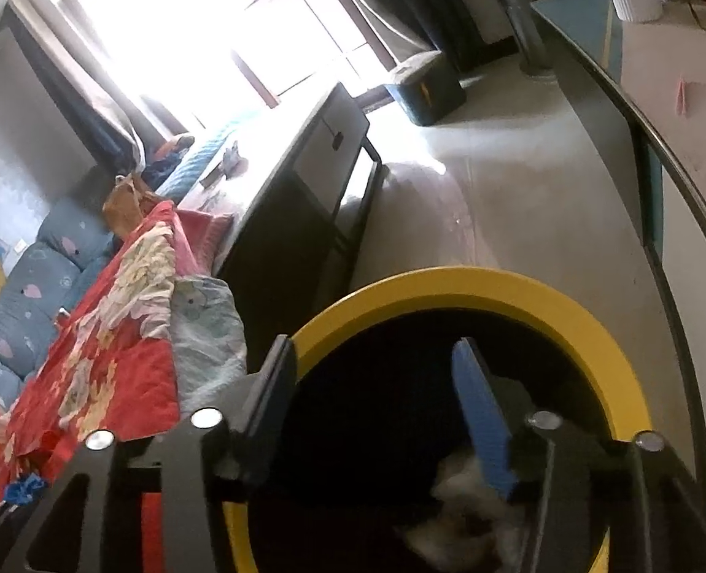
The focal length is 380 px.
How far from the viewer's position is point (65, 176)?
8.156 feet

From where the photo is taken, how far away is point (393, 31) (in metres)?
1.460

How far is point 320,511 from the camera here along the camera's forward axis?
273 millimetres

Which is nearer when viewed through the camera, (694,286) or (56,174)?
(694,286)

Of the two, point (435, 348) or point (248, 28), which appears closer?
point (435, 348)

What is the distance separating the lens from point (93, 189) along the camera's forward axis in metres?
2.498

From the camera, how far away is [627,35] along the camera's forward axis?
387 millimetres

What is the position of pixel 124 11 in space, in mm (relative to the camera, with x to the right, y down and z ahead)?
(-1649, -1843, 1728)

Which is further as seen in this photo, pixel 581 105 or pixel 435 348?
pixel 581 105

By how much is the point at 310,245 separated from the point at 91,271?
1.836 metres

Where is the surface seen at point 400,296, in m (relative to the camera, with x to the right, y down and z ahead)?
(0.032, 0.007, 0.252)

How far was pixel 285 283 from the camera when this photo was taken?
88.9cm

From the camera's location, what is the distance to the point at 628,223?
676 mm

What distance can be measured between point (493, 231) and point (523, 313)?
0.813m

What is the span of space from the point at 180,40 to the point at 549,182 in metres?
2.398

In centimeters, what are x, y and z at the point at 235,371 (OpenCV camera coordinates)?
(-11.7, 8.6, 35.6)

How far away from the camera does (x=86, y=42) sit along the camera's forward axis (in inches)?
70.05

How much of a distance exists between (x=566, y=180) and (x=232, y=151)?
3.385ft

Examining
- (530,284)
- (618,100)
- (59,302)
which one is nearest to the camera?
(530,284)

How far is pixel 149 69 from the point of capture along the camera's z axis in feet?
6.923

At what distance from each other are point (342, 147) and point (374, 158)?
29.0cm

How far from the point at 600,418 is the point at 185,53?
2755 mm

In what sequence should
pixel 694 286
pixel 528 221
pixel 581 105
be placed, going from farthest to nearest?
pixel 528 221
pixel 581 105
pixel 694 286
